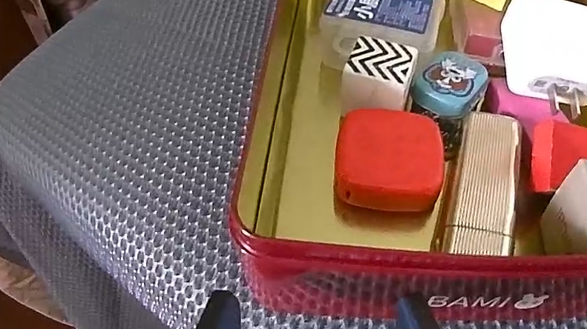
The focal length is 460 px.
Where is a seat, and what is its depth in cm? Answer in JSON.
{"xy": [116, 172], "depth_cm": 21.1}
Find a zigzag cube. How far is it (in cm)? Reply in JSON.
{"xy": [379, 69], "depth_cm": 19.2}
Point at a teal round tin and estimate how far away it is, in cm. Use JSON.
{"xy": [447, 84], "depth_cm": 19.8}
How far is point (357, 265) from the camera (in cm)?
12.7
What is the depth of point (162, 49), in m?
0.265
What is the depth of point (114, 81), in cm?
25.0
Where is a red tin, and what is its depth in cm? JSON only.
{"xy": [473, 298], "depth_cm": 14.2}
